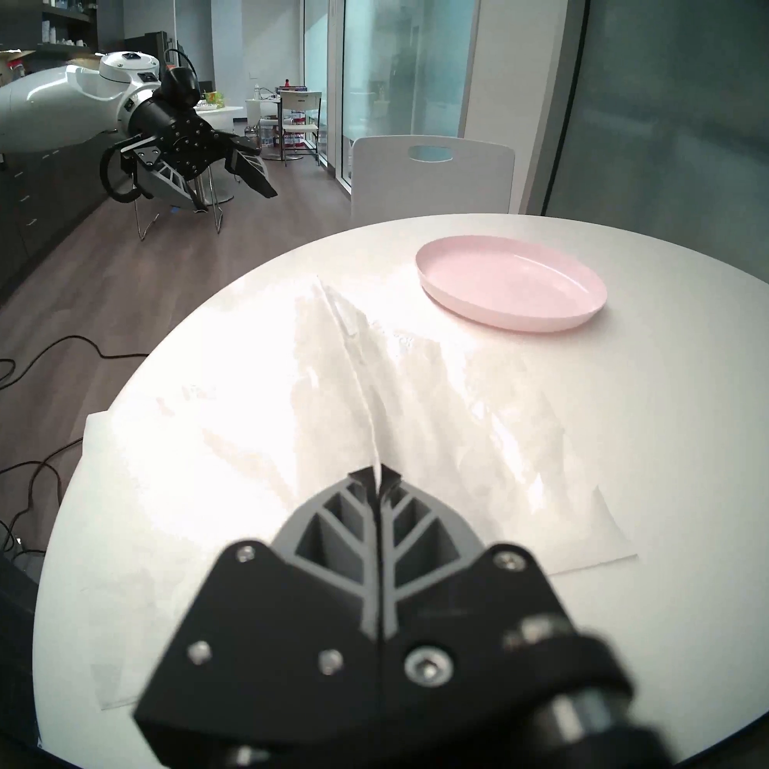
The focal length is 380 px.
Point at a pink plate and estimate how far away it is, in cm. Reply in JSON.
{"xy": [495, 281], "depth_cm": 37.9}
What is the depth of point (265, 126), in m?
4.854
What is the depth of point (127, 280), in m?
2.035
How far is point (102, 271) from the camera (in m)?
2.130
